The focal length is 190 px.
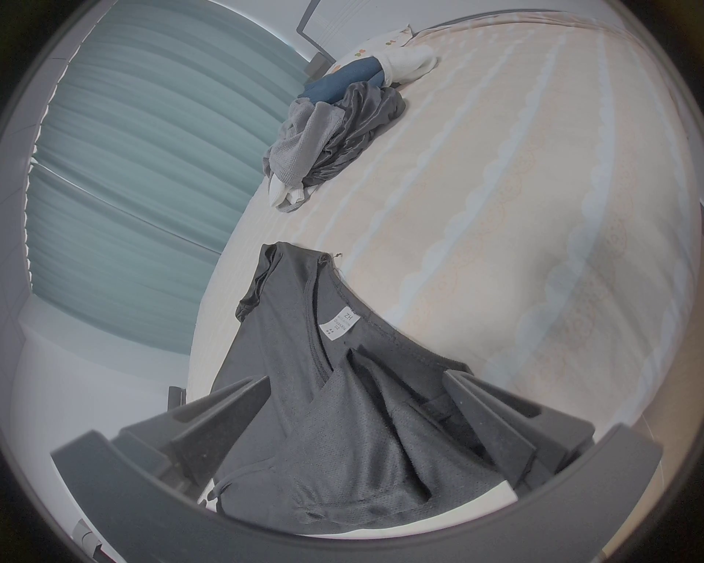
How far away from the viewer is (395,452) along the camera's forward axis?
0.286ft

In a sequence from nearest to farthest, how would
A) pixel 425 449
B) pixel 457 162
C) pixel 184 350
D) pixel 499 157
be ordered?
pixel 425 449, pixel 499 157, pixel 457 162, pixel 184 350

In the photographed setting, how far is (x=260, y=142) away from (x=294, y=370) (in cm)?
160.4

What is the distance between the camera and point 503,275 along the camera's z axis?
9.2 centimetres

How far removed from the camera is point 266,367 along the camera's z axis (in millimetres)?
228

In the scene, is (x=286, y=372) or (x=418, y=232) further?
(x=286, y=372)

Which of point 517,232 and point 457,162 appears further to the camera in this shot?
point 457,162

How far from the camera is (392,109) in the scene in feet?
0.691

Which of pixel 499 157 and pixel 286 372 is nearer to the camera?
pixel 499 157

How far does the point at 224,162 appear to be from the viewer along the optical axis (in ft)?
3.619

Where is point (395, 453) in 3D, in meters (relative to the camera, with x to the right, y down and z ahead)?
(0.026, 0.101, 0.087)

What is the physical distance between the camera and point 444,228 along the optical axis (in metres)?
0.131

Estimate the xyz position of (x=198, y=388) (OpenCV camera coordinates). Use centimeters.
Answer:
(-63.7, 44.2, 59.0)

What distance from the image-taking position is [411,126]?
8.01 inches

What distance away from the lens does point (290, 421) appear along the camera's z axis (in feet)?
0.541

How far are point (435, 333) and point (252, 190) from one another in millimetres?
1655

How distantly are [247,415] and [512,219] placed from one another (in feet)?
0.603

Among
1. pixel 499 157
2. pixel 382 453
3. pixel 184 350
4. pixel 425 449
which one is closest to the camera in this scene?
pixel 425 449

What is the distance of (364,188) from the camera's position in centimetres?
22.1

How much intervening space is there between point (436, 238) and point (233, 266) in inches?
29.94

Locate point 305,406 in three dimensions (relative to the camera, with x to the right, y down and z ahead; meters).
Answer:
(-0.044, 0.118, 0.158)

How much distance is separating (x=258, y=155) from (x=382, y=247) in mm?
1562

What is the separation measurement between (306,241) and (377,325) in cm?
18.5
